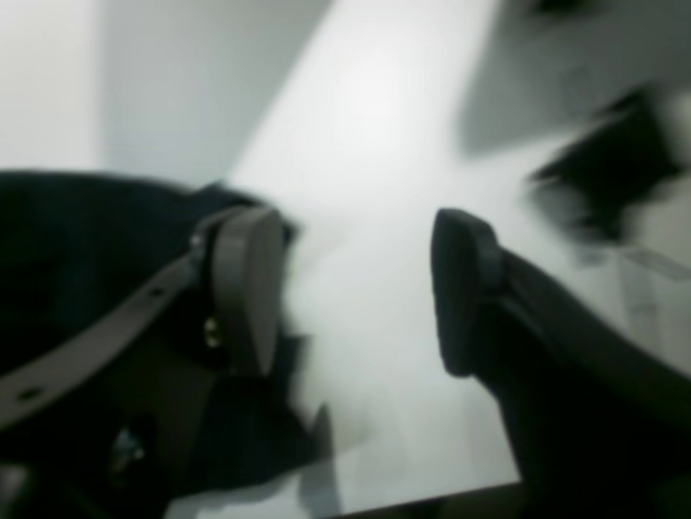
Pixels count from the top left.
How big is the depth gap between point (609, 84) and point (302, 423)? Answer in inches. Digits only. 1.9
Relative to the camera, is point (330, 460) farther off than point (125, 364)? yes
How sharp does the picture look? The picture is quite blurry, with soft edges throughout.
what is distance between the tabletop near (366, 144) and point (506, 486)
Answer in inches. Digits only. 8.9
Which has the lower depth value, point (362, 322) or point (547, 333)? point (547, 333)
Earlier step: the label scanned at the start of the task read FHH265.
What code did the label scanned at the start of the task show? The label scanned at the start read FHH265.
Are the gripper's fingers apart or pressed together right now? Apart, so it's open
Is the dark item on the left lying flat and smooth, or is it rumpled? Rumpled
